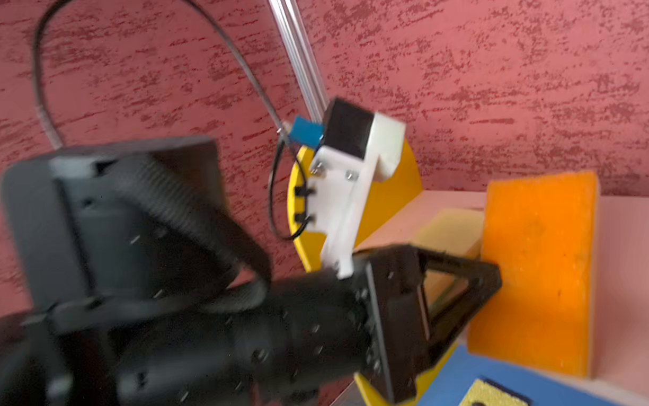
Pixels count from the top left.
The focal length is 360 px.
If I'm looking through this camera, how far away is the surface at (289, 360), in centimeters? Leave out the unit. 16.3
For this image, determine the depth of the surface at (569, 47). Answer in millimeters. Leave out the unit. 329
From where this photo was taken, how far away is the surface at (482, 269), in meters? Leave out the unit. 0.207
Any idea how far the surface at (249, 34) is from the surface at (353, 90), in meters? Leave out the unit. 0.194
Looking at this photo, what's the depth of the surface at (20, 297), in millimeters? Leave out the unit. 517
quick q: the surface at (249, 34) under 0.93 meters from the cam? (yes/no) yes
